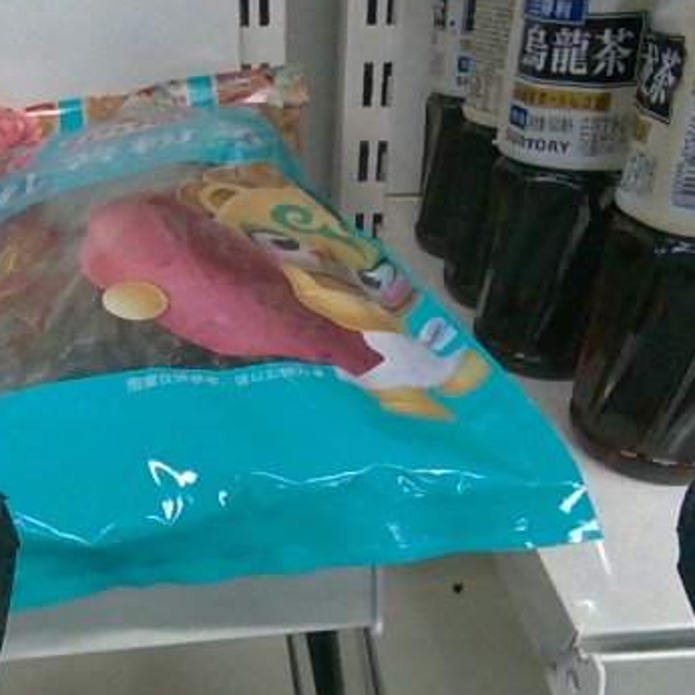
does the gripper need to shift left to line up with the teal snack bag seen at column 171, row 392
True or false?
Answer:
true
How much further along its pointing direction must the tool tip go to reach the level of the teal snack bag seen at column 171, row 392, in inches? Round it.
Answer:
Estimated 4in.
